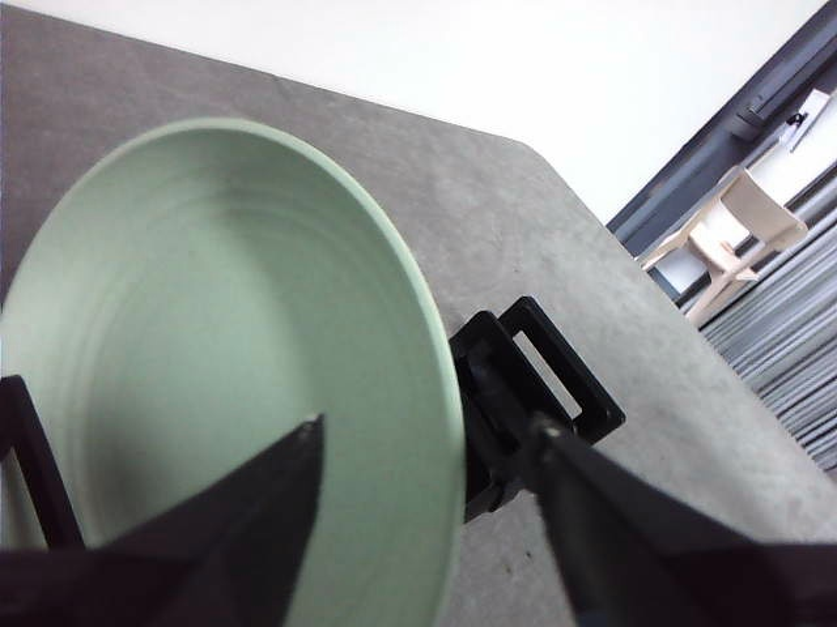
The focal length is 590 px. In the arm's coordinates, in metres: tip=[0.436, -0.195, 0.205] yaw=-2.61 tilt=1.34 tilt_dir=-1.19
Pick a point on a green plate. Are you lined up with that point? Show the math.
Green plate: pixel (216, 293)
Where the gripper would land if it went straight down: (310, 564)
Error right in the picture ≈ -0.053 m
Error up in the picture ≈ 0.083 m
Picture right, in the arm's axes = (cos(yaw), sin(yaw)) = (cos(-2.61), sin(-2.61)) = (-0.862, -0.507)
Picture up, in the arm's axes = (-sin(yaw), cos(yaw)) = (0.507, -0.862)
Move = error right × picture right + error up × picture up = -0.053 × (-0.862, -0.507) + 0.083 × (0.507, -0.862) = (0.088, -0.045) m
Goal = tip + move = (0.436, -0.195) + (0.088, -0.045) = (0.524, -0.240) m
Distance to move = √(0.088² + (-0.045)²) = 0.099 m
Lined up (within 0.02 m)? 0.099 ≥ 0.02, so no
